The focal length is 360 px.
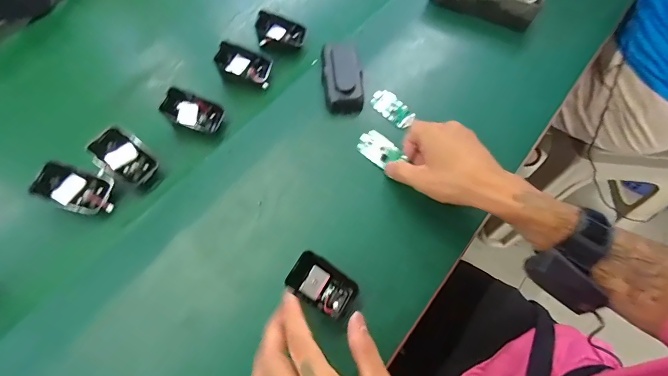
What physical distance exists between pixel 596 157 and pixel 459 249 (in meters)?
0.578

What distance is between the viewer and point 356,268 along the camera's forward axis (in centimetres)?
43.0

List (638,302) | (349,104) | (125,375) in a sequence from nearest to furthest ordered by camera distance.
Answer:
1. (638,302)
2. (349,104)
3. (125,375)

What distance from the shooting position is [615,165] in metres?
0.807

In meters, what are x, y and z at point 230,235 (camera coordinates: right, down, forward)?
(-0.113, 0.052, 0.396)

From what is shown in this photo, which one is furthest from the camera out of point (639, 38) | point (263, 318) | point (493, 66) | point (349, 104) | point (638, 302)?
point (639, 38)

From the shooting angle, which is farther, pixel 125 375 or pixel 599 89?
pixel 125 375

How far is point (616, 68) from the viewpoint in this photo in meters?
0.674

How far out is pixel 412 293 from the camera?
41.9 centimetres

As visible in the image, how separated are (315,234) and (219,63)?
251 mm

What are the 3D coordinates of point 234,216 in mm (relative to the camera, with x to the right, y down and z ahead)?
(-111, 32, 402)

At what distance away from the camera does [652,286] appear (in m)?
0.317

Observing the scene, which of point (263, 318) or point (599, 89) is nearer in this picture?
point (263, 318)

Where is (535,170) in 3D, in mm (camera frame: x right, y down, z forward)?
(563, -48, 1012)

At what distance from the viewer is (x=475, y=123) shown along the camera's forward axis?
1.747ft

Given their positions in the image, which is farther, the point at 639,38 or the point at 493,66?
the point at 639,38

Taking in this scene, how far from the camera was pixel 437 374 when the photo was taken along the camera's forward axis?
490 mm

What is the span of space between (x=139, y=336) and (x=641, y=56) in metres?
1.181

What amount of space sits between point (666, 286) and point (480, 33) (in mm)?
411

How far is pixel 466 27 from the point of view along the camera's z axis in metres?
0.560

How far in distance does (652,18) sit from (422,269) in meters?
0.603

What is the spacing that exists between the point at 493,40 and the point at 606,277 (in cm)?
38.4

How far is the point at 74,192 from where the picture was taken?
1.300ft
